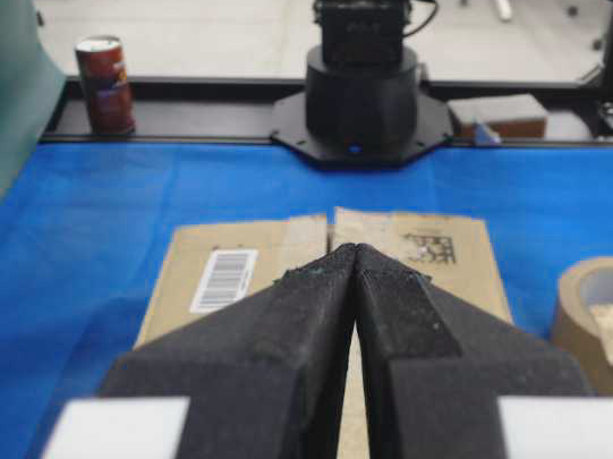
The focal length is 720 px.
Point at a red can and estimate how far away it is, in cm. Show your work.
Pixel: (105, 83)
Endpoints: (81, 91), (127, 83)
Size in the image = sqrt((127 - 81)^2 + (91 - 83)^2) = 47 px
Real size: about 5.5 cm
Depth = focal length * real size / size in the image = 720 * 5.5 / 47 = 84.3 cm
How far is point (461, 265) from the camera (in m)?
0.426
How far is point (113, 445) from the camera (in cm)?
6.2
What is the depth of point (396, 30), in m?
0.736
